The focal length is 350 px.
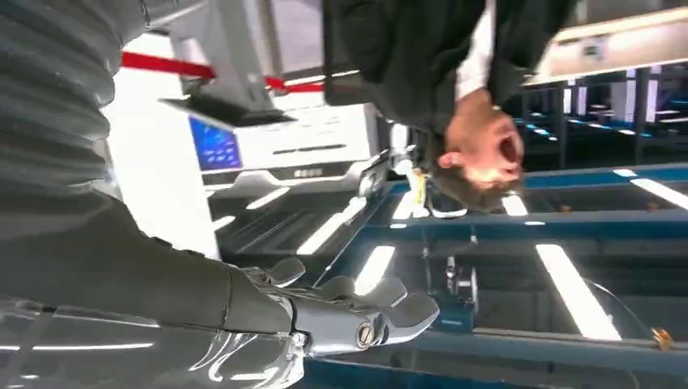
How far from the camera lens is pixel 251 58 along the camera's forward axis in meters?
1.227
